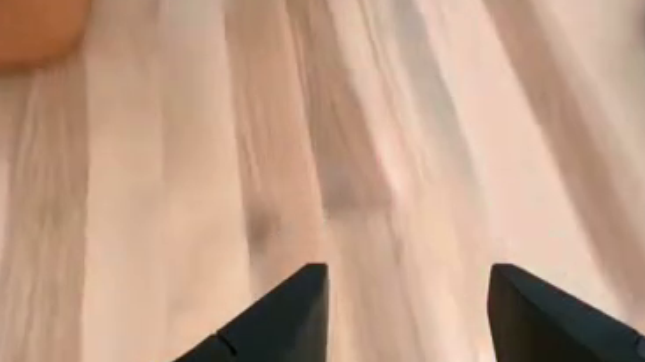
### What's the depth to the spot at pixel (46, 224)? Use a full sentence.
The spot at pixel (46, 224) lies at roughly 32 centimetres from the camera.

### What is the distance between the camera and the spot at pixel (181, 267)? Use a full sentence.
From the viewpoint of this photo, the spot at pixel (181, 267) is 30 centimetres away.

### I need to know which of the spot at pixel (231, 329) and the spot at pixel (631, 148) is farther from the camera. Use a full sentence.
Looking at the spot at pixel (231, 329) and the spot at pixel (631, 148), the one further back is the spot at pixel (631, 148).

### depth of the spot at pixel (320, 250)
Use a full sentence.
Relative to the camera, the spot at pixel (320, 250) sits at a depth of 30 centimetres.

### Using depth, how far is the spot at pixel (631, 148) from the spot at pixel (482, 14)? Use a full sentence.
Between the spot at pixel (631, 148) and the spot at pixel (482, 14), the distance is 13 centimetres.

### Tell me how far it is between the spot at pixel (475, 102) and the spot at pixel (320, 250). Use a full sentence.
Going straight from the spot at pixel (475, 102) to the spot at pixel (320, 250) covers 13 centimetres.

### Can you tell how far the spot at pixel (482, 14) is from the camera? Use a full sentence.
The z-distance from the camera to the spot at pixel (482, 14) is 37 centimetres.

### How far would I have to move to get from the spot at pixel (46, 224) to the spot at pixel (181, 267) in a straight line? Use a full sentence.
Taking depth into account, the spot at pixel (46, 224) and the spot at pixel (181, 267) are 9 centimetres apart.

